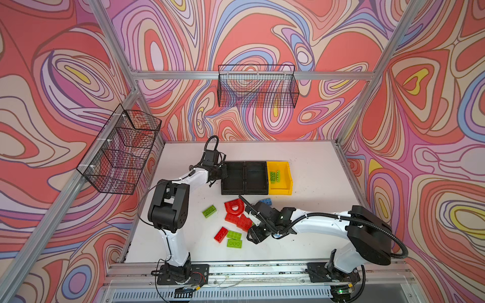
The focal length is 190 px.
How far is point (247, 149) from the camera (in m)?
1.27
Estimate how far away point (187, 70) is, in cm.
92.7
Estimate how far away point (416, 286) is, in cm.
73.0
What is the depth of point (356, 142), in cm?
111.4
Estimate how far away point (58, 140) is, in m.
0.57
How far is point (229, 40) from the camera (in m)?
0.84
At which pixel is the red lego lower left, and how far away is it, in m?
(223, 231), 0.839 m
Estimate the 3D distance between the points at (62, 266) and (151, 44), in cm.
89.8
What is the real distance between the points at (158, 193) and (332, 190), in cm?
87.5
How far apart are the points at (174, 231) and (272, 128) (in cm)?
89.0
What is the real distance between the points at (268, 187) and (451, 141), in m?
0.68
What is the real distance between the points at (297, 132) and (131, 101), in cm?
97.0
